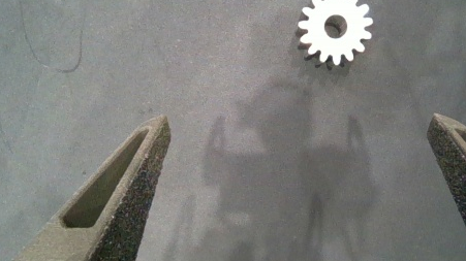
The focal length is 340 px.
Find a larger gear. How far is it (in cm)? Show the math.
Location: (338, 7)
Edge pixels: (312, 1), (357, 51)
Apparent size = √((357 − 312)² + (51 − 1)²) = 67 px
Actual size ≈ 4.5 cm
Distance from the camera = focal length × actual size ÷ apparent size = 340 × 4.5 ÷ 67 = 22.8 cm
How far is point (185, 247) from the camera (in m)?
0.28
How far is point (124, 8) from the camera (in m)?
0.26
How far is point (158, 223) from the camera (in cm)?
27.9
